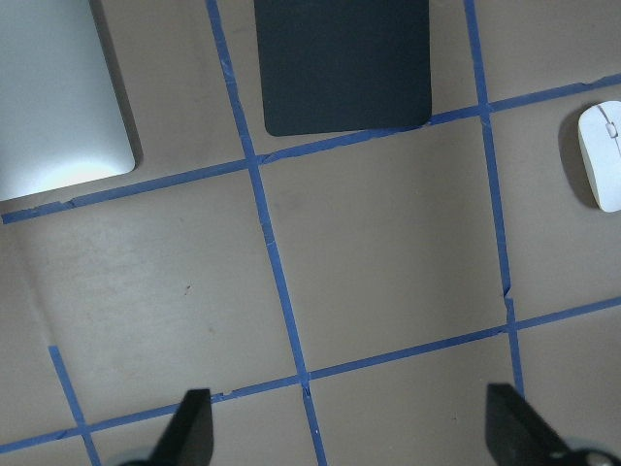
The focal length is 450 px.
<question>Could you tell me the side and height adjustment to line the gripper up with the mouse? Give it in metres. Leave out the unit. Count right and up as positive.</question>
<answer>[+0.272, +0.135]</answer>
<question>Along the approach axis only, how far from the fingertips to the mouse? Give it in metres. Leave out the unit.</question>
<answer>0.303</answer>
